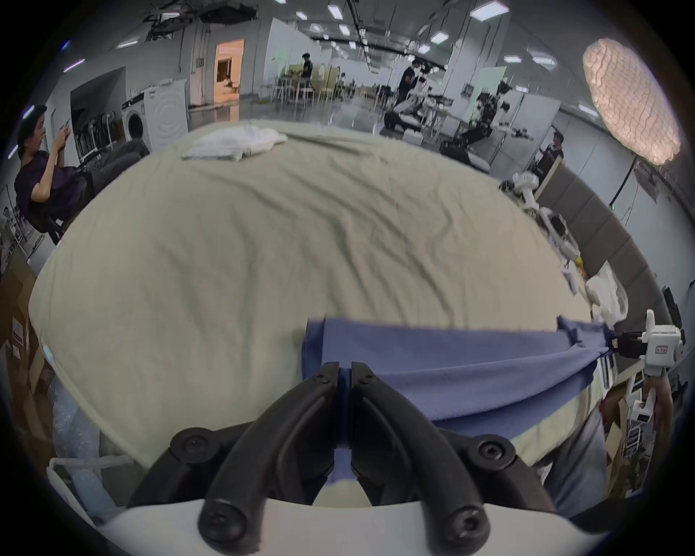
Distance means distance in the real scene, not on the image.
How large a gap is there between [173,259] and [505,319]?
515mm

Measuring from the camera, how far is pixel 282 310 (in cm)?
21.3

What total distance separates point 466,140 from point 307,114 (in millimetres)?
2793

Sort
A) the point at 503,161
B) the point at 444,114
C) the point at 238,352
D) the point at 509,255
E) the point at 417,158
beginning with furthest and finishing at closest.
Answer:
the point at 444,114
the point at 503,161
the point at 417,158
the point at 509,255
the point at 238,352

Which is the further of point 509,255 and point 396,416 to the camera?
point 509,255

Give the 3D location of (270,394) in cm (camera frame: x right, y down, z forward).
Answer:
(-7.0, 10.5, 16.0)

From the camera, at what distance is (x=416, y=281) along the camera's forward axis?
0.906 ft

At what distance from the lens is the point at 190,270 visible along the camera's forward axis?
215 millimetres

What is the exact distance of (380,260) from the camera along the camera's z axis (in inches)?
11.32

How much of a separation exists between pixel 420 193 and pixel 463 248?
19.0 cm

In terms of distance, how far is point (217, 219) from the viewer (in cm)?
27.8

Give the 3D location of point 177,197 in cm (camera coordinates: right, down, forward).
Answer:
(-34.3, -16.3, 29.6)

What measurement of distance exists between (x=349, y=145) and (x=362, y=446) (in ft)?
2.442

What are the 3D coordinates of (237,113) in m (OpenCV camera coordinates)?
(-2.176, -3.251, 2.782)

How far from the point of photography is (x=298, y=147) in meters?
0.511

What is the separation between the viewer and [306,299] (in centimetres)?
22.7

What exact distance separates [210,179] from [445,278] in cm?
50.0

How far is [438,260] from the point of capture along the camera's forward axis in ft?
1.033

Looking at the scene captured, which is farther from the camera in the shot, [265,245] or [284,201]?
[284,201]

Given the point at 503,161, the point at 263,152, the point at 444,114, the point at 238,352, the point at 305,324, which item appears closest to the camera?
the point at 238,352

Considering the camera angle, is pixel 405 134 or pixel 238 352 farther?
pixel 405 134

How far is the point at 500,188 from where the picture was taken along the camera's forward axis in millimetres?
786

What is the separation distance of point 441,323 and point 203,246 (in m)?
0.340
